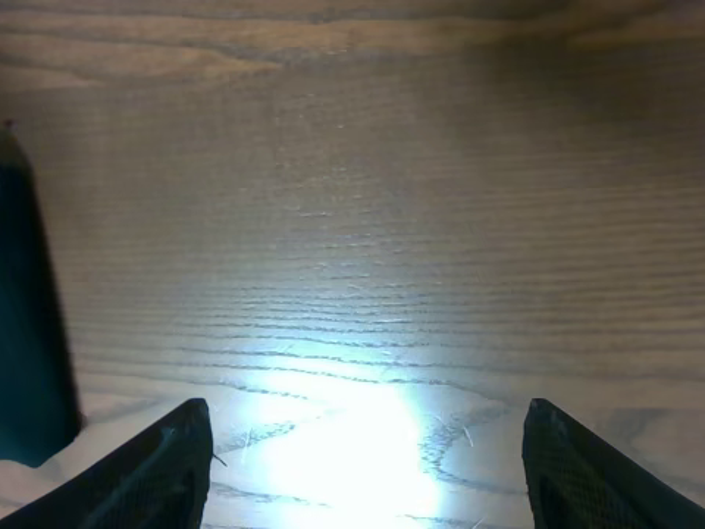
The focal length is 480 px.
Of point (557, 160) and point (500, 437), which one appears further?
point (500, 437)

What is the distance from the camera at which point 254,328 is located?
264mm

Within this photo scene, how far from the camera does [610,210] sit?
22.6 cm

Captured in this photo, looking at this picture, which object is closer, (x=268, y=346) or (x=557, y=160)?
(x=557, y=160)

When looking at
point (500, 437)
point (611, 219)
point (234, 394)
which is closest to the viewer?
point (611, 219)

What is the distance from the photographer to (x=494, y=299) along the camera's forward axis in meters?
0.24

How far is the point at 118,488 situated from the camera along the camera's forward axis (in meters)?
0.06

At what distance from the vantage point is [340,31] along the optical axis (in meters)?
0.23

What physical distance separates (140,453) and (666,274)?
0.790 ft

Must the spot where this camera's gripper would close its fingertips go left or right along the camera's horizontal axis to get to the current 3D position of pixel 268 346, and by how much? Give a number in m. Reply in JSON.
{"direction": "left", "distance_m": 0.049}

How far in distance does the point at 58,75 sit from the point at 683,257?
337 millimetres

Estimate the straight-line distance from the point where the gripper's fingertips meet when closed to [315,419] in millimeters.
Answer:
179

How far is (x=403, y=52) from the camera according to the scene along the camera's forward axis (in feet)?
0.76

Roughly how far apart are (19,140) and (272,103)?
14.9 centimetres

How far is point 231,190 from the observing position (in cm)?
25.5

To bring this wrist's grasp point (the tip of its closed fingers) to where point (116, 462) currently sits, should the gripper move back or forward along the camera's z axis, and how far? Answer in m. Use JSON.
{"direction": "back", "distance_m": 0.027}

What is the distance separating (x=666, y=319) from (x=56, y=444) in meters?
0.34

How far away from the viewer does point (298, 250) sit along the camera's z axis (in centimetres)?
25.4

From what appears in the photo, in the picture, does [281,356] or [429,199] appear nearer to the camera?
[429,199]

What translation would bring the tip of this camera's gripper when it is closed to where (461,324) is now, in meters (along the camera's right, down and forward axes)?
(0.054, -0.004, 0.150)

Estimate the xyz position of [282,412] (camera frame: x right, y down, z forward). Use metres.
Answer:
(-0.039, 0.082, 0.268)

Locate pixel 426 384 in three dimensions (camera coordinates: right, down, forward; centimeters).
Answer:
(4.0, 6.3, 25.2)

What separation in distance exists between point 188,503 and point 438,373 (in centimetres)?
18.2

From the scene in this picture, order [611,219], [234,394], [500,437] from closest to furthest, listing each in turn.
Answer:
[611,219], [500,437], [234,394]

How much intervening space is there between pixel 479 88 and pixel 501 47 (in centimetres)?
2.1

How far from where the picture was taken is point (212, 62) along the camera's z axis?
0.25 m

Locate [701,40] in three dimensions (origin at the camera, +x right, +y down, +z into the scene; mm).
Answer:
(159, -102, 210)
